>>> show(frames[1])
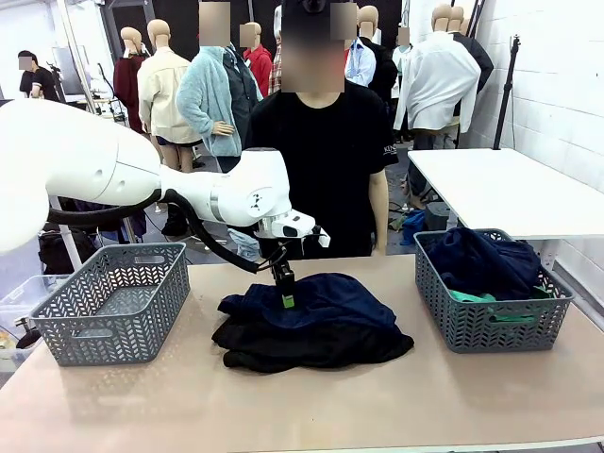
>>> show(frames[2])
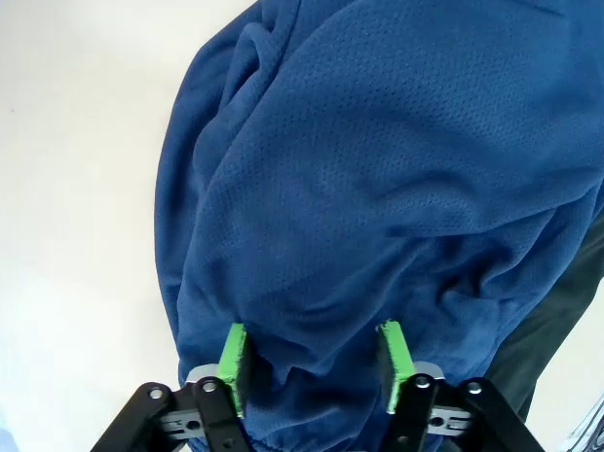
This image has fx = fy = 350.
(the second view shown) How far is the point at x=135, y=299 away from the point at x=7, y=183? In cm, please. approximately 11.6cm
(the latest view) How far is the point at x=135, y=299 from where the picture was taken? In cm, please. approximately 19.1cm
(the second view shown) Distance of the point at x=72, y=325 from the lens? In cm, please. approximately 19.7cm
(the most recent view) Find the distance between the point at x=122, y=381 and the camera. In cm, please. approximately 21.0cm
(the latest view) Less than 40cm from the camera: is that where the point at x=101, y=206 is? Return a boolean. true
